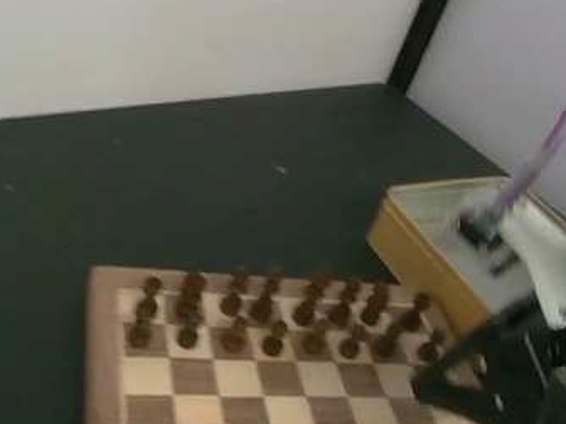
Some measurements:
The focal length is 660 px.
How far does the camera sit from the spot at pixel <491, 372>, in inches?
About 13.5 in from the camera.

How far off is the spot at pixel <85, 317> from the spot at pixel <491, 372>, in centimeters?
My estimate is 28.5 cm.

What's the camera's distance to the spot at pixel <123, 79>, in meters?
Depth: 0.739 m.

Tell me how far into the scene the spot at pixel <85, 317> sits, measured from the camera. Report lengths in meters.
0.480 m, roughly.

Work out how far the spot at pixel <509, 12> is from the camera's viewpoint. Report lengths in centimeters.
It's about 87.0 cm away.

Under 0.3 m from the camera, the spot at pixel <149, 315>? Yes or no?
no

